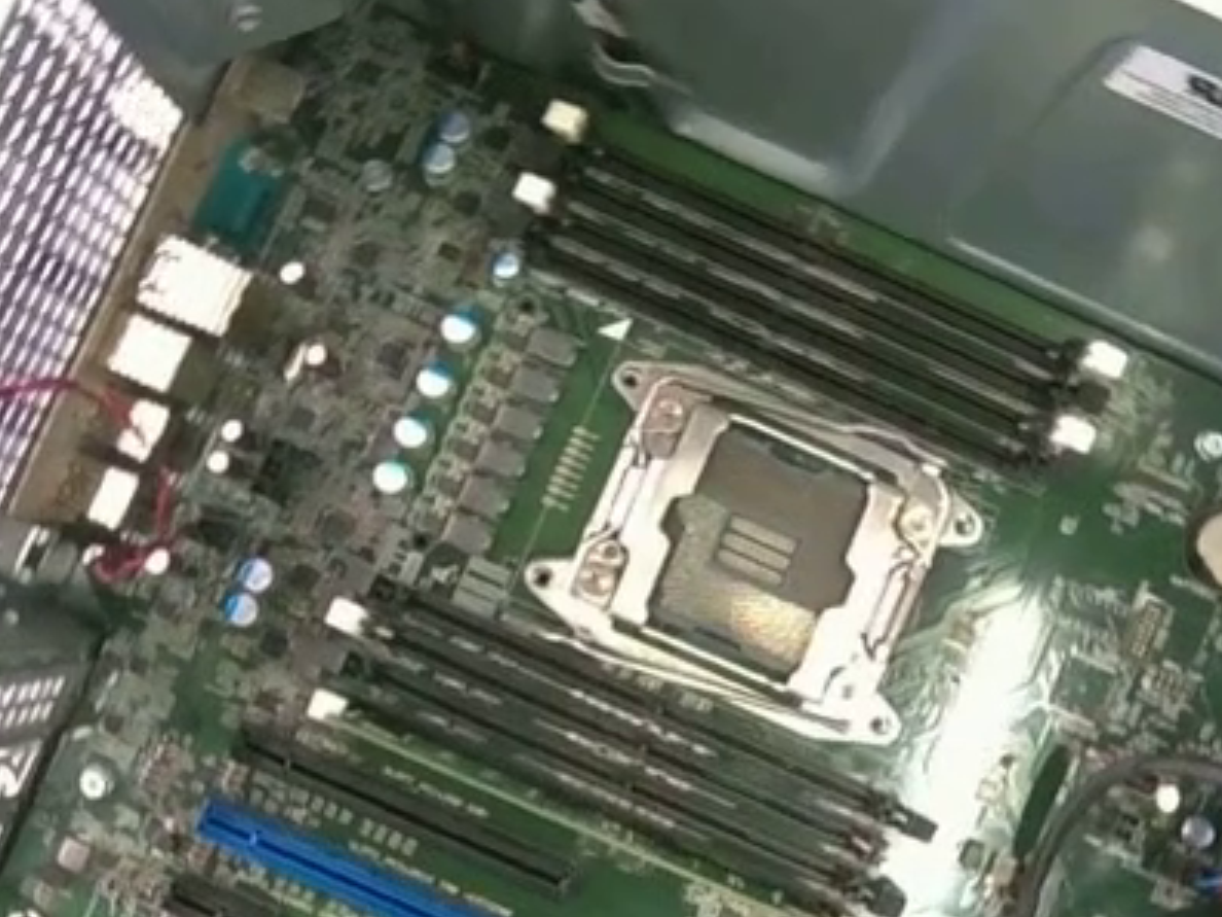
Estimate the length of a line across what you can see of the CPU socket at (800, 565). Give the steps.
True size: about 8.4 cm
Edge pixels: (605, 491), (910, 608)
Size in the image = sqrt((910 - 605)^2 + (608 - 491)^2) = 327 px
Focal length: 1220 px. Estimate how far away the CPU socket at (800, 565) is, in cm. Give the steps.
Distance = focal length * true size / size in the image = 1220 * 8.4 / 327 = 31.3 cm
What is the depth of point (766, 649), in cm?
31.2
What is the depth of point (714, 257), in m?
0.317
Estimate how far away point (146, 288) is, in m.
0.285
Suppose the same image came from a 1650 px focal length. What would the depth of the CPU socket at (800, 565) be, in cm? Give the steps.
Distance = focal length * true size / size in the image = 1650 * 8.4 / 327 = 42.4 cm
